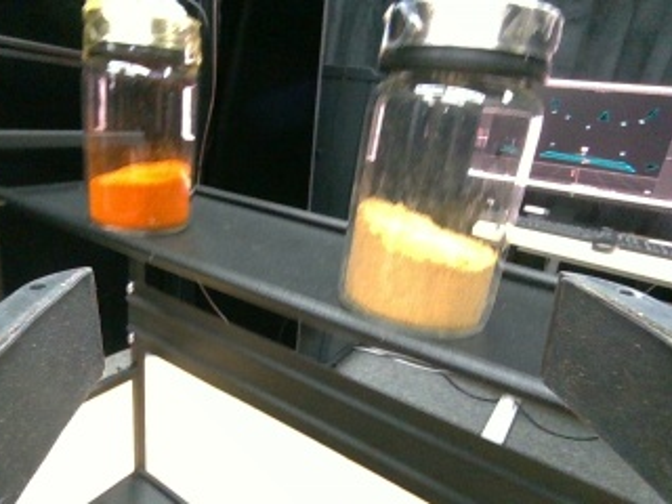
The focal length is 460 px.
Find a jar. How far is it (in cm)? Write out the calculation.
Pixel: (141, 55)
Edges: (82, 116), (194, 116)
Size in pixels = 194 − 82 = 112 px
True size ≈ 5.2 cm
Depth = focal length × true size ÷ size in pixels = 460 × 5.2 ÷ 112 = 21.4 cm
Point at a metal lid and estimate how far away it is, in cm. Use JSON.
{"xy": [513, 26], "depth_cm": 12.1}
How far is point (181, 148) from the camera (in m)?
0.217
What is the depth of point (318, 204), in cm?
169.9
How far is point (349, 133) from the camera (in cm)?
159.1
